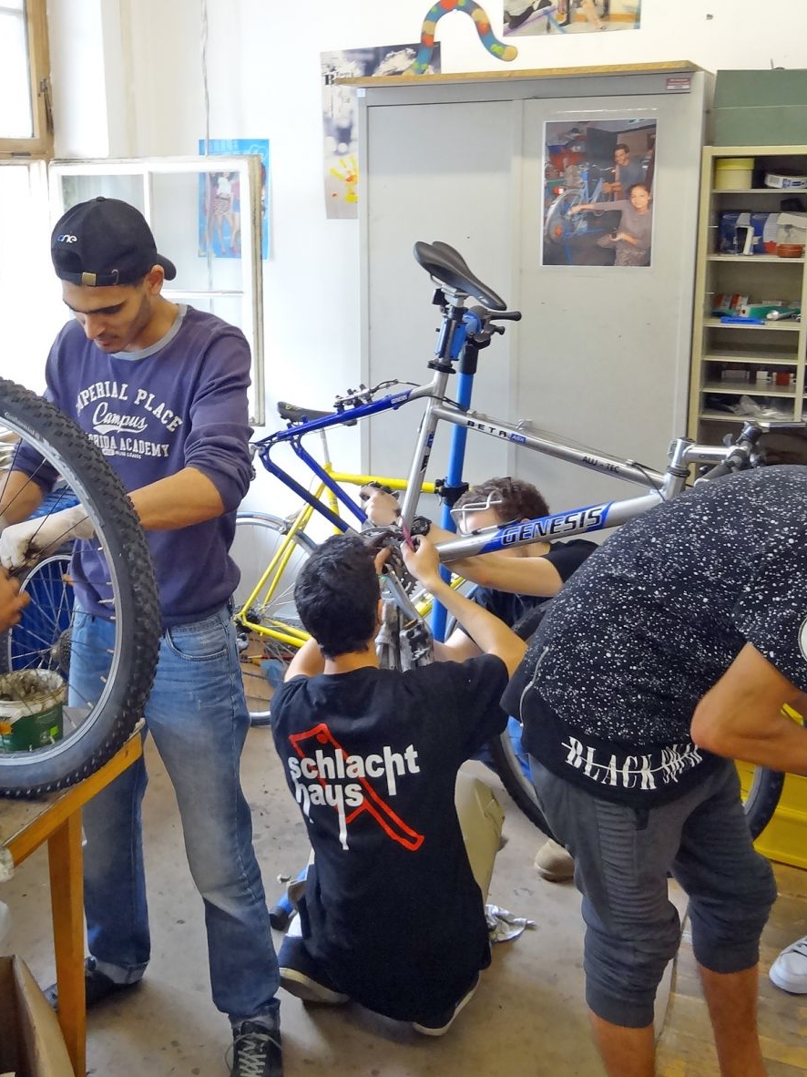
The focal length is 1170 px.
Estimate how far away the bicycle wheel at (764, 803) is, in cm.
254.5
